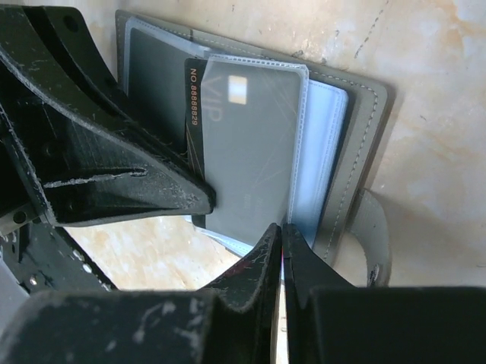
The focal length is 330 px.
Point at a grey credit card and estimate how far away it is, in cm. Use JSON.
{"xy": [252, 90], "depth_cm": 14.2}
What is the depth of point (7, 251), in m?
0.356
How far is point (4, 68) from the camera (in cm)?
13.8
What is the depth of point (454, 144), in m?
0.114
